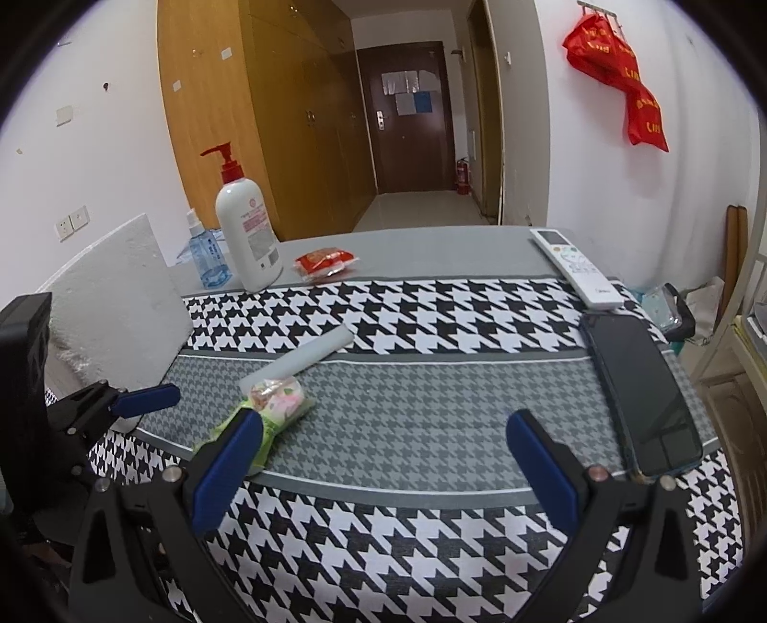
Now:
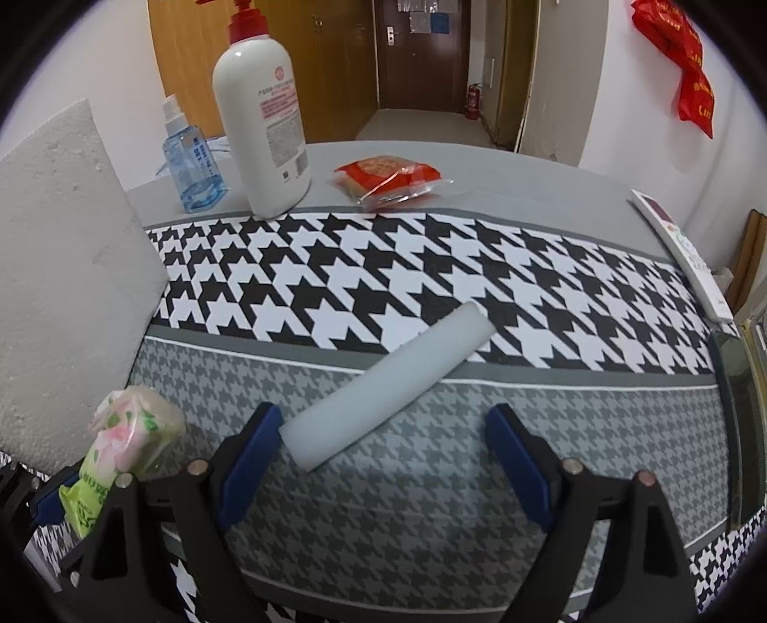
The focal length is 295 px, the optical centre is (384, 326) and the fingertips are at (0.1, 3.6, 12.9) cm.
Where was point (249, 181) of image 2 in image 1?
[241, 270]
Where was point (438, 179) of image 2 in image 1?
[351, 259]
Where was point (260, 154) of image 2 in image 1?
[245, 253]
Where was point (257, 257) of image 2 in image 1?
[245, 313]
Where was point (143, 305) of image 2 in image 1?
[178, 338]
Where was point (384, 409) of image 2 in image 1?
[286, 372]
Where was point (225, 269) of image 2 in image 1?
[227, 320]
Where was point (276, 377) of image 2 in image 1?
[245, 366]
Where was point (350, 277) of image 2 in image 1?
[290, 320]
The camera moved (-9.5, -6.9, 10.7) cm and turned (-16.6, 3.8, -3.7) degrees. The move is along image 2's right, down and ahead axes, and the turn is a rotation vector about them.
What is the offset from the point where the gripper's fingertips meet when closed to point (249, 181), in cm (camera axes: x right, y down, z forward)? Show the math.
In image 1: (241, 270)
Lens distortion: too large to triangulate
Depth ≈ 18.3 cm
Right of the camera ≈ -10.0 cm
Down from the camera ≈ -10.7 cm
Offset = (right, down, depth) − fingertips = (-10.0, -10.7, 18.3) − (0.1, 3.6, 12.9) = (-10.1, -14.3, 5.4) cm
If I closed now, would that point be between the fingertips? no
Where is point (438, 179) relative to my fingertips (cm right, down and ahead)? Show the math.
In image 1: (351, 259)
Lens distortion: too large to triangulate
Depth ≈ 20.4 cm
Right of the camera ≈ 4.2 cm
Down from the camera ≈ -11.3 cm
Offset = (right, down, depth) − fingertips = (4.2, -11.3, 20.4) − (0.1, 3.6, 12.9) = (4.1, -14.9, 7.5) cm
If I closed now, would that point be between the fingertips? no
